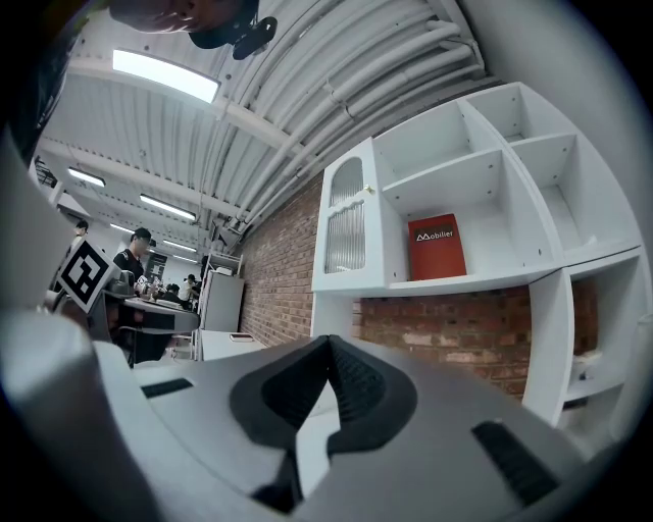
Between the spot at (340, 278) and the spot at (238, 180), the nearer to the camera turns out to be the spot at (340, 278).
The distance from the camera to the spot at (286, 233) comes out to 1.7 meters.
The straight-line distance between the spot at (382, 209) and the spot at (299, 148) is 1.6 meters.
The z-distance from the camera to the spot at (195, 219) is 2.4 meters.
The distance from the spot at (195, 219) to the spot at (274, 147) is 2.4 meters.
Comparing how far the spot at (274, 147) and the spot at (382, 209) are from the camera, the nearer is the spot at (382, 209).
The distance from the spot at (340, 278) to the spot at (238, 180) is 2.5 meters.
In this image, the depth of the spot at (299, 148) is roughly 1.5 meters.
